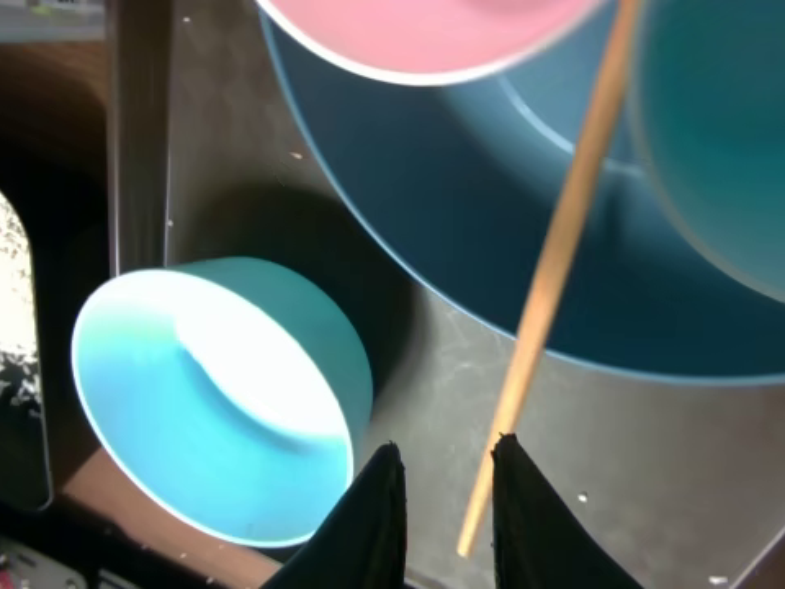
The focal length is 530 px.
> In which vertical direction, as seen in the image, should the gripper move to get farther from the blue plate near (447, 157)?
Down.
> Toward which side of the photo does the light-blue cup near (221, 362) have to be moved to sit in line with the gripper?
Right.
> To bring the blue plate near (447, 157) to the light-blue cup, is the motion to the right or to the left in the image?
Left.
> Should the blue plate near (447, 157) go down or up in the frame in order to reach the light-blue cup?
Down.
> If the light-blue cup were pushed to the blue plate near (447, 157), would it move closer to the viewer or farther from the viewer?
Closer.
